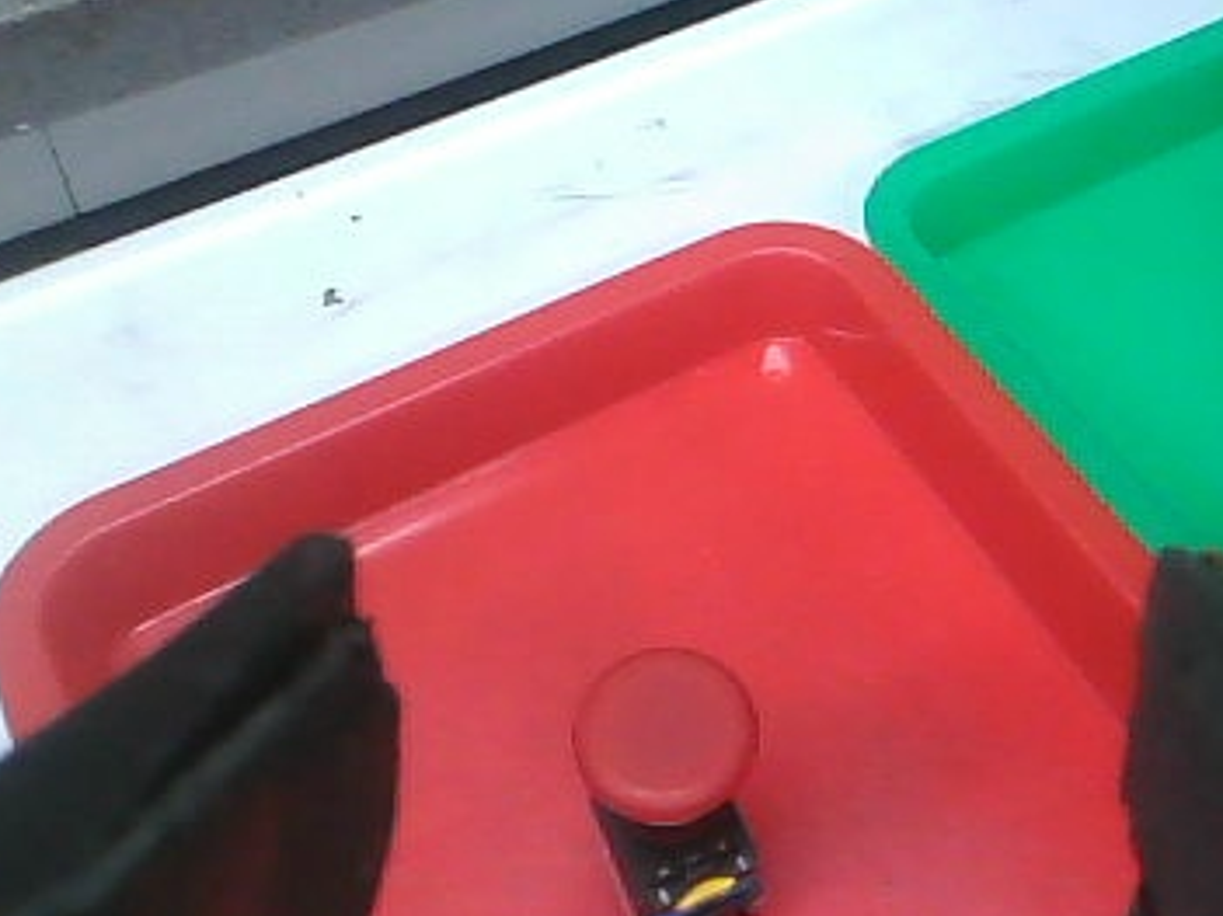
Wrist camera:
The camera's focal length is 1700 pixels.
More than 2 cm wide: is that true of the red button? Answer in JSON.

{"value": true}

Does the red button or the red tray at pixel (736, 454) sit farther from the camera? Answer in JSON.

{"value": "red tray"}

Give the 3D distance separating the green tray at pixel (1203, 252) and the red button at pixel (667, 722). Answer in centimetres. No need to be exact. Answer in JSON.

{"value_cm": 28}

